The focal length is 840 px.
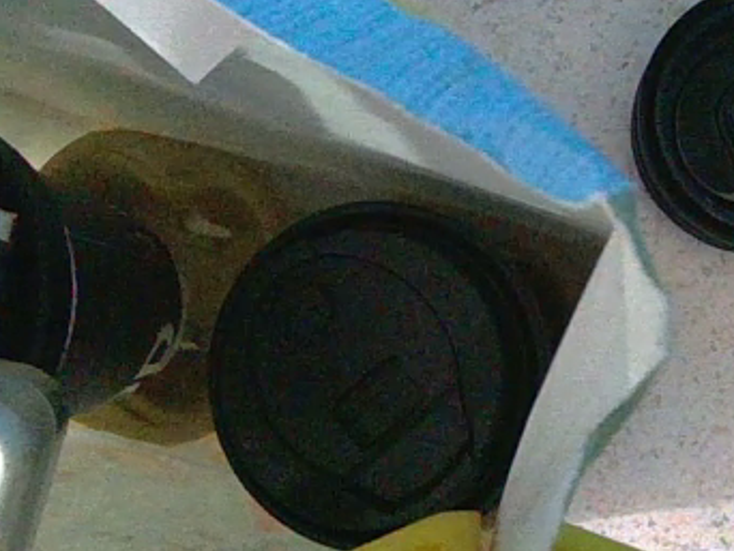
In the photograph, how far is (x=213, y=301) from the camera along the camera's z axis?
0.997 feet

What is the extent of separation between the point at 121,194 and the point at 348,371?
13.5cm

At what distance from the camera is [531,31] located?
1.047 feet

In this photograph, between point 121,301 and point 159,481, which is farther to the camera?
point 159,481

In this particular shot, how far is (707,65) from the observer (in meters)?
0.274

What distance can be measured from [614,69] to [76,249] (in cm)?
20.5

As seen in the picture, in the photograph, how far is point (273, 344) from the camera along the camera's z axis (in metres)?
0.213

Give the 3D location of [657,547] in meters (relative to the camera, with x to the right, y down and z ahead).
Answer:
(0.108, 0.102, 0.305)

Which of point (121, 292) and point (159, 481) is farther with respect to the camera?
point (159, 481)

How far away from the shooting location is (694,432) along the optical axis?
0.302m

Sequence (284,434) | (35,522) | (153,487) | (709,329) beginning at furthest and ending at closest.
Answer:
(709,329), (153,487), (284,434), (35,522)

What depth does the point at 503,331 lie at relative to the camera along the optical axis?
0.199 m

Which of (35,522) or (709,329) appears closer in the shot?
(35,522)

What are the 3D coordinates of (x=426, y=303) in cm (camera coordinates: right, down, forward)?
(1.5, 0.7, 20.4)

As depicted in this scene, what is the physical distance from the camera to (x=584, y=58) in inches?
12.35

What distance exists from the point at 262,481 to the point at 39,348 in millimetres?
62

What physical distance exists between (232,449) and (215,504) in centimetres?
6.6

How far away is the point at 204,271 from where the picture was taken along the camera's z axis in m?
0.302

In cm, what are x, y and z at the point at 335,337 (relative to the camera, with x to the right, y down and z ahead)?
(-0.7, 1.5, 20.9)

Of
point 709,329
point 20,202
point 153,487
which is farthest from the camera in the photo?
point 709,329

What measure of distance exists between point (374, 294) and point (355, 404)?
2.7cm

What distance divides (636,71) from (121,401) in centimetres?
22.3

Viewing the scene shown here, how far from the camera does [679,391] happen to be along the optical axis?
303 mm
